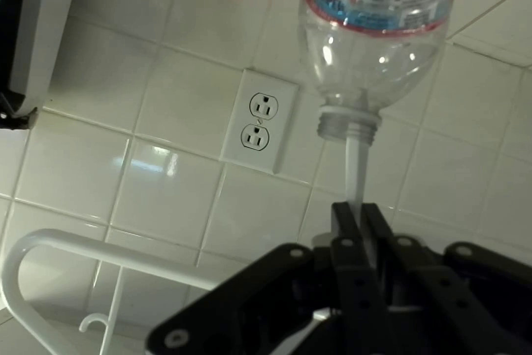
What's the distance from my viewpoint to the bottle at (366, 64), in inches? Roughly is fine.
Depth: 6 inches.
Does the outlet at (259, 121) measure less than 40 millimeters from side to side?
nope
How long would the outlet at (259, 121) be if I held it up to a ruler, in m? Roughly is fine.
Estimated 0.11 meters.
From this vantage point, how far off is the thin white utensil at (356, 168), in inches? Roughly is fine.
Looks like 6 inches.
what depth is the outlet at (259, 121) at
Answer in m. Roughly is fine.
Maybe 0.43 meters.
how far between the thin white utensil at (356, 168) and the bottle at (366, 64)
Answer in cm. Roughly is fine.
~5 centimeters
